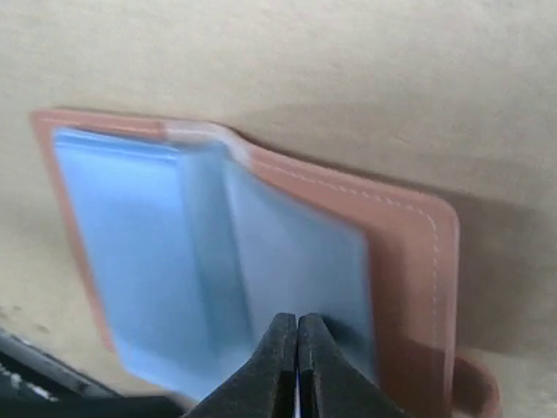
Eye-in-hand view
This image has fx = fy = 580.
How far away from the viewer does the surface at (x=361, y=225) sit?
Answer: 15.3 centimeters
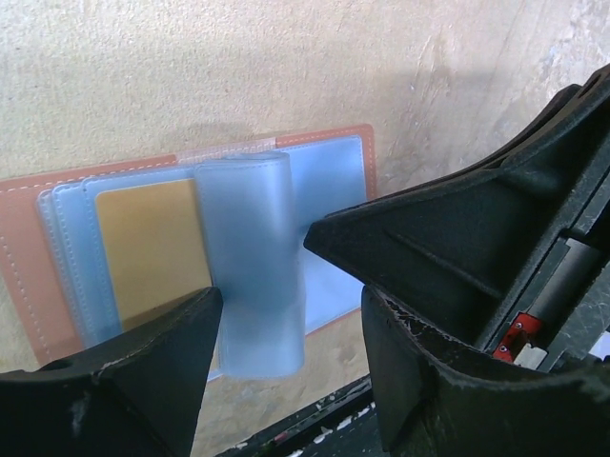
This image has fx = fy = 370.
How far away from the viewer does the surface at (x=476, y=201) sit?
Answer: 13.0 centimeters
